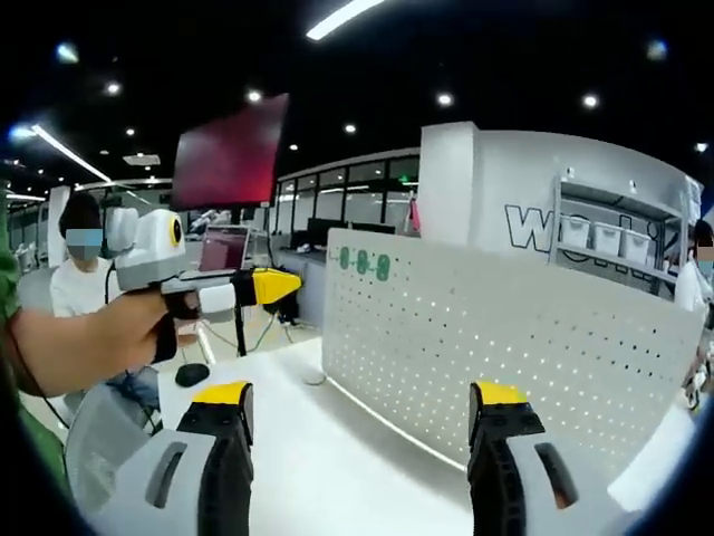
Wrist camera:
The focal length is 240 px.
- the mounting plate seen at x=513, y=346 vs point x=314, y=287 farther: Point x=314, y=287
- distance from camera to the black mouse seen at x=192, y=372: 17.0 in
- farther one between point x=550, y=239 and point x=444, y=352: Point x=550, y=239
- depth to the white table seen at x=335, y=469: 11.7 in
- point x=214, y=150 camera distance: 23.8 in
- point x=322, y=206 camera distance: 198.2 in
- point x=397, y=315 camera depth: 15.1 in
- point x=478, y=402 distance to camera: 3.3 in
